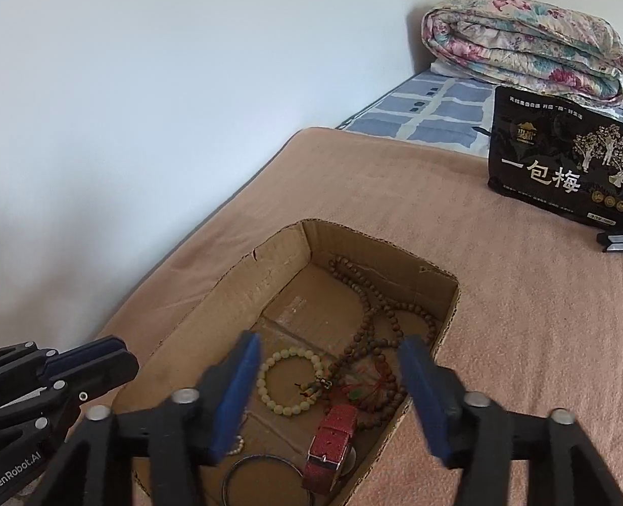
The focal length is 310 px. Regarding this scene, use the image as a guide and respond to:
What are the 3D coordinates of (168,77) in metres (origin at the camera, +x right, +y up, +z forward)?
(-0.188, 0.227, 0.326)

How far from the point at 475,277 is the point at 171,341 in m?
0.29

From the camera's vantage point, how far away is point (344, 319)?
0.910 feet

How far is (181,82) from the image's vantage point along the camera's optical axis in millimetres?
344

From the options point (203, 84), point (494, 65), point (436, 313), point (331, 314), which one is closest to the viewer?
point (436, 313)

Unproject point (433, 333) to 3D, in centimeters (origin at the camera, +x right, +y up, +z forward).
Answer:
(10.5, -6.9, 24.7)

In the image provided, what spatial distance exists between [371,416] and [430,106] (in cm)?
72.0

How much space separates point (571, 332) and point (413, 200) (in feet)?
0.84

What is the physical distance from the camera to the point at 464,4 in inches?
25.05

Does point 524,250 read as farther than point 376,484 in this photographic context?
Yes

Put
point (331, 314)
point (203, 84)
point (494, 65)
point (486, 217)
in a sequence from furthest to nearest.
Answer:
point (494, 65)
point (203, 84)
point (486, 217)
point (331, 314)

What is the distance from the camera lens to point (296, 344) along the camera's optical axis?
271mm

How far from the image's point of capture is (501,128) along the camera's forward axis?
315mm

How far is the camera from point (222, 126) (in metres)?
0.43

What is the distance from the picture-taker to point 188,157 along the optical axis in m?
0.40

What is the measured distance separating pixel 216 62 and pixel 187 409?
1.470ft

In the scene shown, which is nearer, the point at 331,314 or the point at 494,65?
the point at 331,314

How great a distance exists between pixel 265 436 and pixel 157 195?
326 millimetres

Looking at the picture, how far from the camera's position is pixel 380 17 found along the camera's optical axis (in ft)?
2.14

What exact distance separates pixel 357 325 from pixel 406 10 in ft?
3.35

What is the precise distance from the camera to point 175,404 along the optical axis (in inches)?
2.90

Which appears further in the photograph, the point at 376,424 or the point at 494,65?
the point at 494,65

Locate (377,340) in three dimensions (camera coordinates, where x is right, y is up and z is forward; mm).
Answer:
(56, -74, 252)
